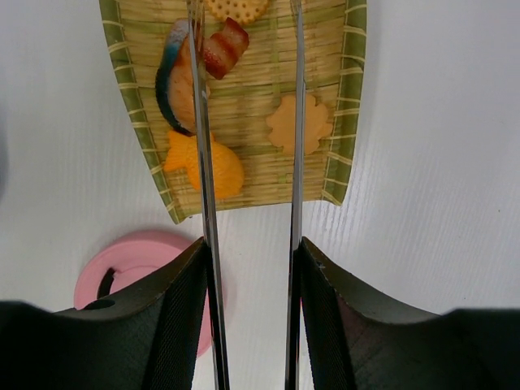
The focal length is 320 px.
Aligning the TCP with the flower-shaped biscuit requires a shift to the right.
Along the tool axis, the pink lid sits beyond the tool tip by 49 mm.
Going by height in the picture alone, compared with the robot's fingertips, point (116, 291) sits lower.
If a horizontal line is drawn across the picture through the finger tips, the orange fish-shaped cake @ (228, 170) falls above it.
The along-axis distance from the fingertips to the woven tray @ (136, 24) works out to 144 mm.
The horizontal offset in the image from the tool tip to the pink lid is 91 mm left.
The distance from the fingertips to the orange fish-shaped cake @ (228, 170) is 78 mm.
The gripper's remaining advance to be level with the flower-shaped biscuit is 100 mm.
